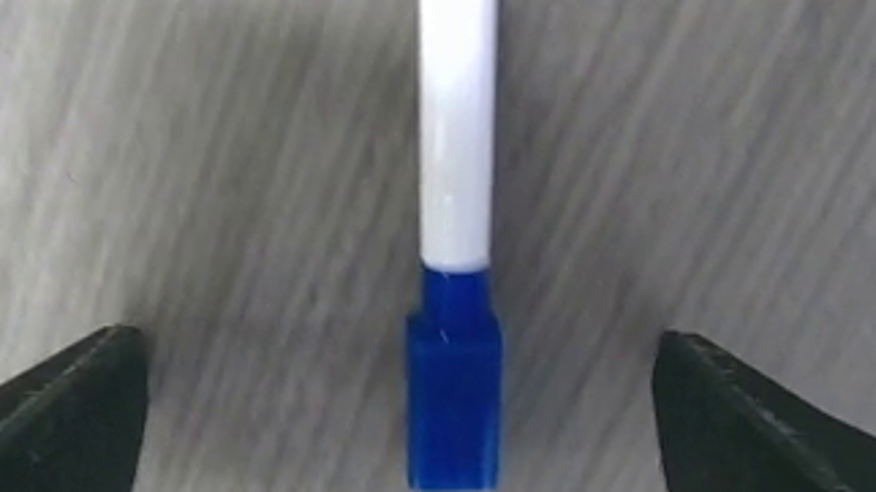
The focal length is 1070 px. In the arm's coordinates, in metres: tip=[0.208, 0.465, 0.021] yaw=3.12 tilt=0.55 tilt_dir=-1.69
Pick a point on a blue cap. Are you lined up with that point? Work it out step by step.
Blue cap: pixel (452, 335)
Spot straight below the gripper: (392, 355)
Gap right in the picture: about 0.008 m
Gap up in the picture: about 0.006 m
Picture right, in the arm's axes = (cos(yaw), sin(yaw)) = (cos(3.12), sin(3.12)) = (-1.000, 0.022)
Picture up, in the arm's axes = (-sin(yaw), cos(yaw)) = (-0.022, -1.000)
Move = gap right * picture right + gap up * picture up = 0.008 * (-1.000, 0.022) + 0.006 * (-0.022, -1.000) = (-0.008, -0.006) m
Target = tip + move = (0.208, 0.465) + (-0.008, -0.006) = (0.200, 0.459) m
Length of the move = sqrt((-0.008)^2 + (-0.006)^2) = 0.010 m
Lined up (within 0.02 m)? 0.010 < 0.02, so yes
